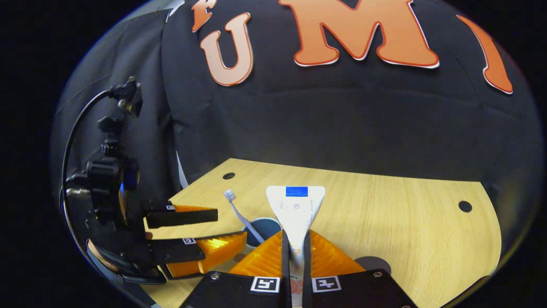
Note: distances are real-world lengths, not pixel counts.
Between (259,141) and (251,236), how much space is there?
43.7 centimetres

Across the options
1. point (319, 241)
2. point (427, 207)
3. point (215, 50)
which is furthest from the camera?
point (215, 50)

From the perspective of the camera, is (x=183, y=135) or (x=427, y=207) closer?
(x=427, y=207)

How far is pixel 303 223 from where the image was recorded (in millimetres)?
125

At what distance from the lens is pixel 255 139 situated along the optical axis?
0.636 m

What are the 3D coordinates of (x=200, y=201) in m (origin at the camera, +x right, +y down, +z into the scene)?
(-0.240, 0.168, 0.479)

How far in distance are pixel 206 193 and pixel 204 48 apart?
651mm

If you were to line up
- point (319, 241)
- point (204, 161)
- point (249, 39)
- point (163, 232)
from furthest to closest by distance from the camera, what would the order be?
point (204, 161), point (249, 39), point (163, 232), point (319, 241)

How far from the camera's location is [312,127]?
48.2cm

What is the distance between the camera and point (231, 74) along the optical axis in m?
0.531

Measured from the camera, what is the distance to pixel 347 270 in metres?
0.068

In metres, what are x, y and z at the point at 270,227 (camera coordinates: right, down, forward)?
(-0.008, 0.147, 0.269)

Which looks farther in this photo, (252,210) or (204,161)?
(204,161)

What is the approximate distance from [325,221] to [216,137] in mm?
618

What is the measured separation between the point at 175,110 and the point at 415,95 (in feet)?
3.097

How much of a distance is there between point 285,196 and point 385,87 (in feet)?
1.234

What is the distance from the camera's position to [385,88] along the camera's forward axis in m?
0.302

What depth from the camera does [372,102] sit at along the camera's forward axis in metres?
0.342

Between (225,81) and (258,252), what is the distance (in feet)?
2.058

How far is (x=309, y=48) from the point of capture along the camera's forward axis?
0.348 metres

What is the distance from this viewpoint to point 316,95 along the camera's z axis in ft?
1.376

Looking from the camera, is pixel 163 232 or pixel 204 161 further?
pixel 204 161

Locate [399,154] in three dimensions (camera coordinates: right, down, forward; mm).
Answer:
(346, -4, 365)
